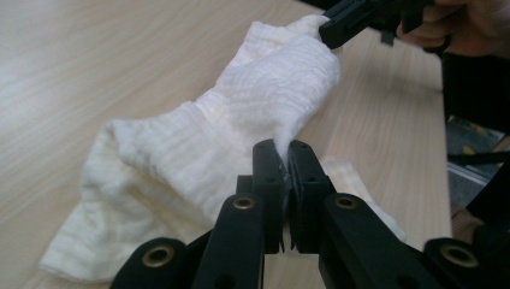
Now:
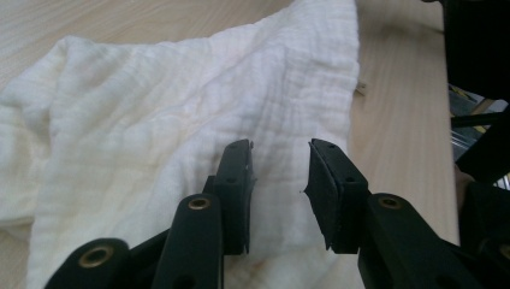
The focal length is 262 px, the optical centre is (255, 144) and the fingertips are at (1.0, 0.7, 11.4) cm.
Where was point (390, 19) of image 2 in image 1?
[391, 80]
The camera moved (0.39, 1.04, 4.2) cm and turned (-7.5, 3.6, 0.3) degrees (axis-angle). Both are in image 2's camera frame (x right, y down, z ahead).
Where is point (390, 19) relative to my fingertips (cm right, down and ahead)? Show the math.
Match in image 1: (391, 80)
Lens distortion: small
Without the rotation = (391, 80) rotated by (7.5, -3.6, -0.3) degrees = (375, 44)
Parallax in y = 44 - 19 = 25 px
Pixels from centre = 44 - 144 = -100 px
Depth = (focal length * move down - pixels from centre * move ahead) / parallax = (262 * 1.04 - (-100) * 4.2) / 25 = (272.48 - (-420)) / 25 = 692.48 / 25 = 27.7 cm
Right of the camera: about 14.4 cm
Down from the camera: about -13.3 cm
Offset = (right, down, depth) - fingertips = (14.4, -13.3, 27.7) - (1.0, 0.7, 11.4) = (13.4, -14.0, 16.3) cm
Between the fingers? no
